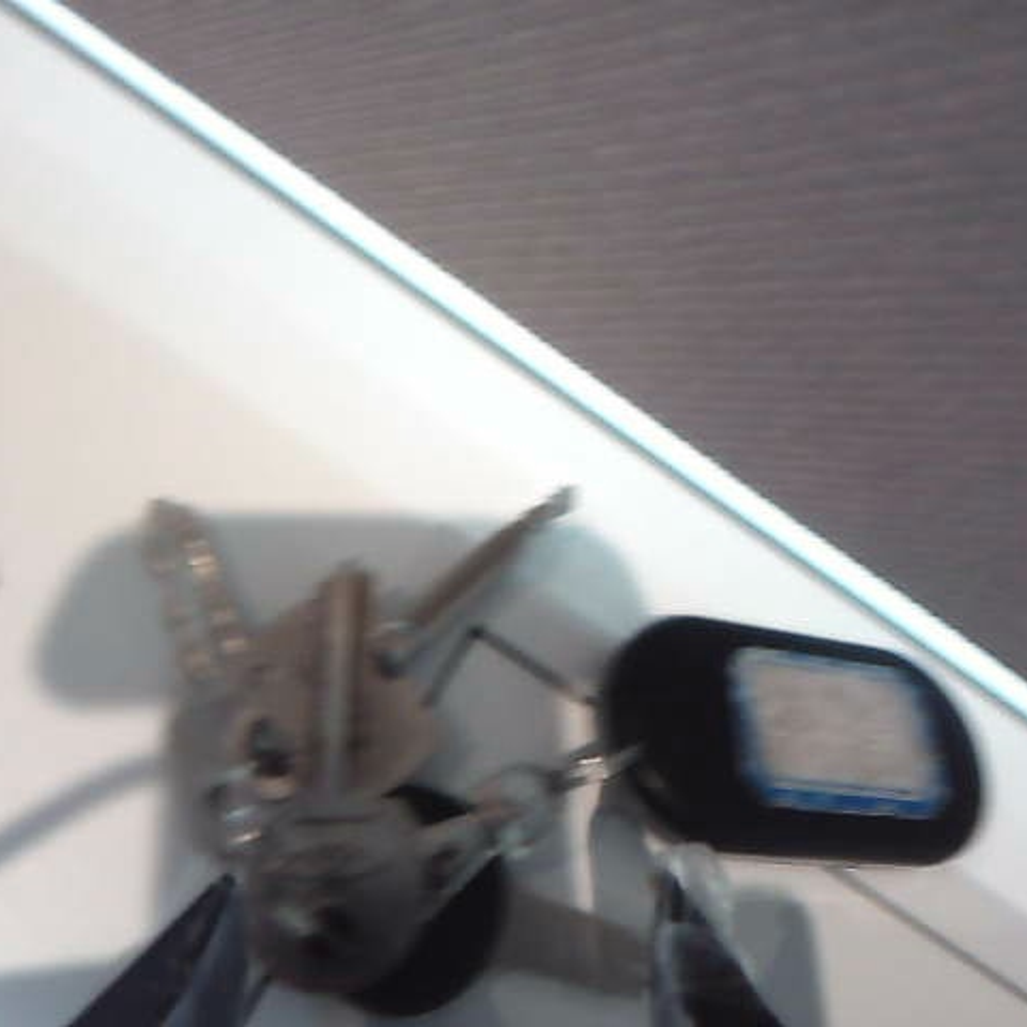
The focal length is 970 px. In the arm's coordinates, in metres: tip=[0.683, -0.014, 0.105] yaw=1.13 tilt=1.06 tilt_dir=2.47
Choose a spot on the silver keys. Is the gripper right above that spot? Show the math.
Silver keys: pixel (332, 709)
Spot straight below the gripper: (387, 908)
Gap right in the image ~ -0.008 m
Gap up in the image ~ 0.026 m
Image right, in the arm's axes = (cos(yaw), sin(yaw)) = (cos(1.13), sin(1.13)) = (0.427, 0.904)
Image up, in the arm's axes = (-sin(yaw), cos(yaw)) = (-0.904, 0.427)
Move = gap right * image right + gap up * image up = -0.008 * (0.427, 0.904) + 0.026 * (-0.904, 0.427) = (-0.027, 0.004) m
Goal = tip + move = (0.683, -0.014) + (-0.027, 0.004) = (0.656, -0.010) m
Length of the move = sqrt((-0.027)**2 + 0.004**2) = 0.027 m
Lined up (within 0.02 m)? 0.027 >= 0.02, so no
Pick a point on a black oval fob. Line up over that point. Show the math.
Black oval fob: pixel (803, 739)
Spot straight below the gripper: (387, 908)
Gap right in the image ~ 0.063 m
Gap up in the image ~ 0.028 m
Image right, in the arm's axes = (cos(yaw), sin(yaw)) = (cos(1.13), sin(1.13)) = (0.427, 0.904)
Image up, in the arm's axes = (-sin(yaw), cos(yaw)) = (-0.904, 0.427)
Move = gap right * image right + gap up * image up = 0.063 * (0.427, 0.904) + 0.028 * (-0.904, 0.427) = (0.002, 0.069) m
Goal = tip + move = (0.683, -0.014) + (0.002, 0.069) = (0.685, 0.055) m
Length of the move = sqrt(0.002**2 + 0.069**2) = 0.069 m
Lined up already (within 0.02 m)? 0.069 >= 0.02, so no
